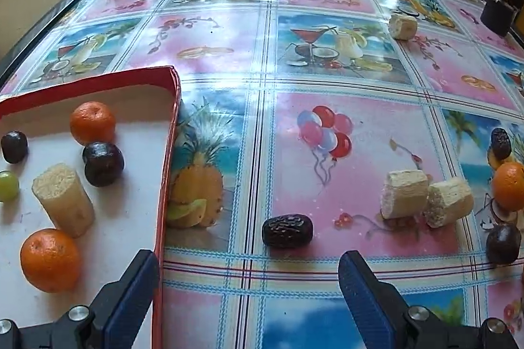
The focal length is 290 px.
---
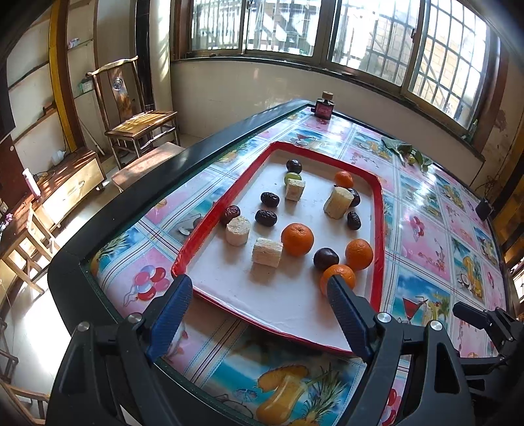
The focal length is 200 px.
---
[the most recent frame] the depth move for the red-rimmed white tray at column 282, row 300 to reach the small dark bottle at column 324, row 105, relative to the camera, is farther
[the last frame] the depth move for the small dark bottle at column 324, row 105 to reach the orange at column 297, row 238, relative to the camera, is closer
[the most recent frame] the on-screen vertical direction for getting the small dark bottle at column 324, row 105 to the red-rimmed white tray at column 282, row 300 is down
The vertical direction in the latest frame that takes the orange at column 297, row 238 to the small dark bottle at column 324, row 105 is up.
